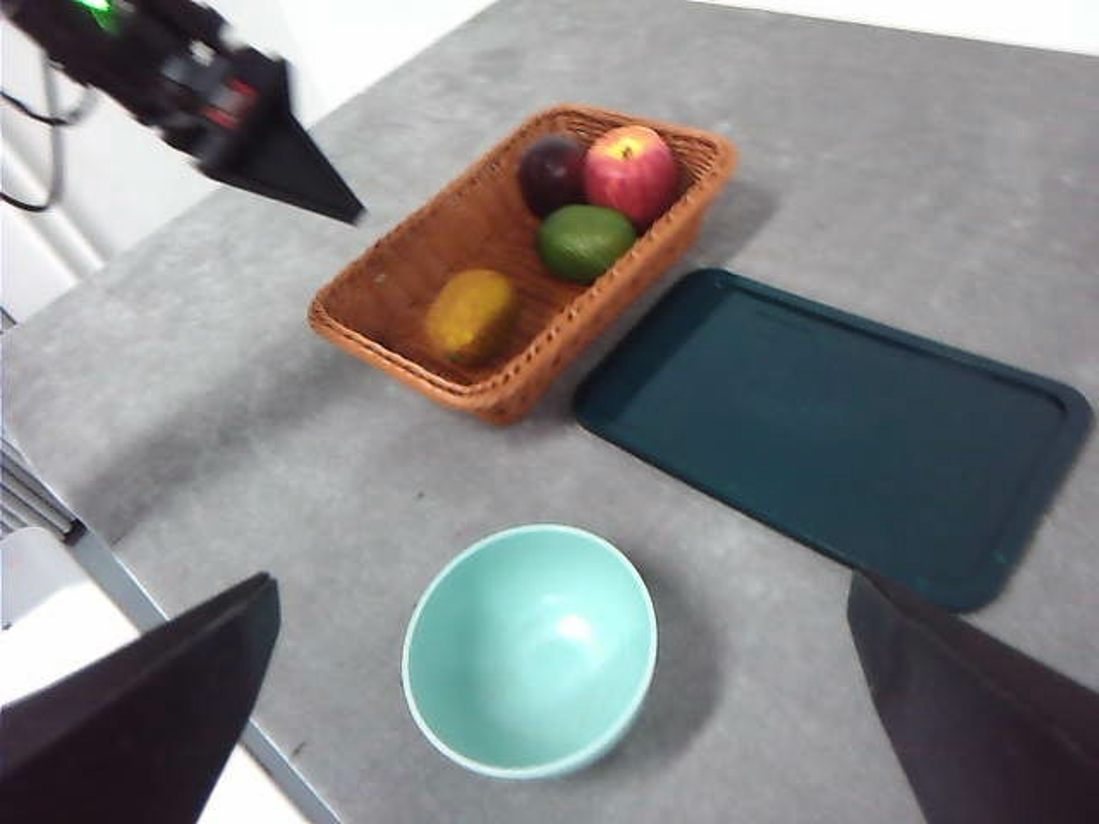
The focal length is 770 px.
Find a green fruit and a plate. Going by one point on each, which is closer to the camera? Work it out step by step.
Green fruit: at (584, 241), depth: about 53.3 cm
Plate: at (833, 428), depth: about 45.6 cm
Compare the depths: 45.6 < 53.3
Answer: plate
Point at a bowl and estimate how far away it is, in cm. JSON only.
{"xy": [529, 649], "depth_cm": 41.5}
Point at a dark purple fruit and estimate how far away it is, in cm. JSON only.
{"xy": [550, 172], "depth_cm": 58.0}
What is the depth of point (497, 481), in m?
0.49
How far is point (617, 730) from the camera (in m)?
0.34
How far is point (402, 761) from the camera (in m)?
0.39
